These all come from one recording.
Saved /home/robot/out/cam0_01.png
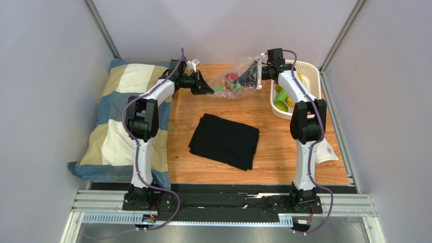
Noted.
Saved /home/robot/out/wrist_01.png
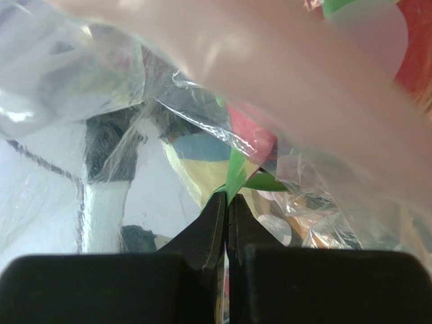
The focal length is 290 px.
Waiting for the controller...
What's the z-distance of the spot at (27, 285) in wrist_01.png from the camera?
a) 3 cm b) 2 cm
a
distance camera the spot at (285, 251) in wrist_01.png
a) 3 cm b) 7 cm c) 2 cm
a
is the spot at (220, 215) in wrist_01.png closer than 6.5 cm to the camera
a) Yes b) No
b
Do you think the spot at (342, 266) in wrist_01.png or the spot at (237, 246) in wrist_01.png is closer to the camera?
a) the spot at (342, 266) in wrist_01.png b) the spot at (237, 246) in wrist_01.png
a
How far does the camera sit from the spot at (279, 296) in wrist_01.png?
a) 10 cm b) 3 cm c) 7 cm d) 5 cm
b
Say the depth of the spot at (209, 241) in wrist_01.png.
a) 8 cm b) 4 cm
a
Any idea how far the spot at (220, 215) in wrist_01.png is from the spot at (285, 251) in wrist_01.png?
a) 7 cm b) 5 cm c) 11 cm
a
